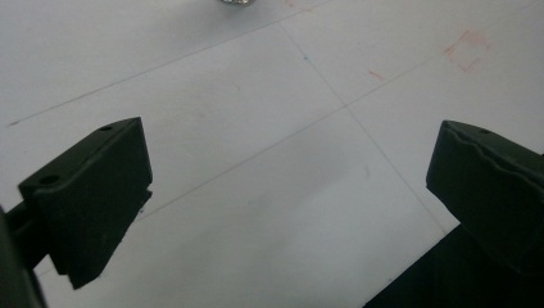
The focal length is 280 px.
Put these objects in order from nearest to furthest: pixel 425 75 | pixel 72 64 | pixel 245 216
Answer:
pixel 245 216 → pixel 72 64 → pixel 425 75

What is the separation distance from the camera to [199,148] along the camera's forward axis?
0.575ft

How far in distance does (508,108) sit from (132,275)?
0.300m

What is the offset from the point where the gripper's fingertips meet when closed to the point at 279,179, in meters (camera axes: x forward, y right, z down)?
(0.068, 0.000, 0.020)

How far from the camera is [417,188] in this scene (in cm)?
18.8

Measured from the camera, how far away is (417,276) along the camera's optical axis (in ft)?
0.540

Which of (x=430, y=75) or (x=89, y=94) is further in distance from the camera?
(x=430, y=75)

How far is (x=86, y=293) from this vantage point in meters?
0.136

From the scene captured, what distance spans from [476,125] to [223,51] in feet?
0.672

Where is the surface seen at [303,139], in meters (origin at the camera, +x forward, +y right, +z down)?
(0.189, 0.021, -0.010)

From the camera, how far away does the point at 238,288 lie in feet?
0.483

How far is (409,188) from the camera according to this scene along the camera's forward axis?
187 mm

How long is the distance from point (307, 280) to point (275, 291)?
0.062ft

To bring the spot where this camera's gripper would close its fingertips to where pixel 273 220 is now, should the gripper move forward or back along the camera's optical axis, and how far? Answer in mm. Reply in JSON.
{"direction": "forward", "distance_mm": 57}

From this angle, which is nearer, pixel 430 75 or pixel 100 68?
pixel 100 68

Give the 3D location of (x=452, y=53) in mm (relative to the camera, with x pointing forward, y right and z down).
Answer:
(245, 160, -90)

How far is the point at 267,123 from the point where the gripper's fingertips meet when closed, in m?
0.084

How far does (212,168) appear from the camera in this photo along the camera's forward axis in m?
0.171

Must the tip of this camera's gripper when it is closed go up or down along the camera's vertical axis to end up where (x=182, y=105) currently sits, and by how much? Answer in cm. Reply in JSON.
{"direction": "up", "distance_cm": 2.8}

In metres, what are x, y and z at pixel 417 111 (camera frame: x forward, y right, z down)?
(0.214, 0.112, -0.033)

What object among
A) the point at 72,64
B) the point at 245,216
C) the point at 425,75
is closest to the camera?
the point at 245,216

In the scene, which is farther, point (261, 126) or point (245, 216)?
point (261, 126)

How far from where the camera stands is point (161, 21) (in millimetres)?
211

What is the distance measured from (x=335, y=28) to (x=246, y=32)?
76 millimetres

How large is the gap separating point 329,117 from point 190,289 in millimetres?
139

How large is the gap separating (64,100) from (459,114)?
283 millimetres

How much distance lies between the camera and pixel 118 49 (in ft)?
0.642
